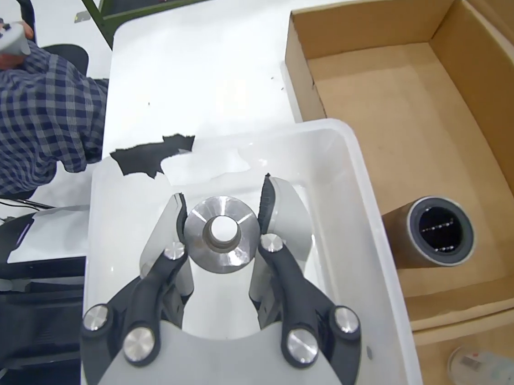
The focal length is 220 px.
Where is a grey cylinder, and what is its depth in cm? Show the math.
Pixel: (429, 231)
Edges: (420, 198), (440, 266)
Apparent size = √((440 - 420)² + (266 - 198)²) = 71 px
Actual size ≈ 4.9 cm
Depth = focal length · actual size / apparent size = 220 · 4.9 / 71 = 15.2 cm
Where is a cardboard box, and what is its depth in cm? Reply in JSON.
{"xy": [431, 89], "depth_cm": 25.3}
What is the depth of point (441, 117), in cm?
23.9
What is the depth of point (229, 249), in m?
0.106
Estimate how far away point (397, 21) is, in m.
0.250
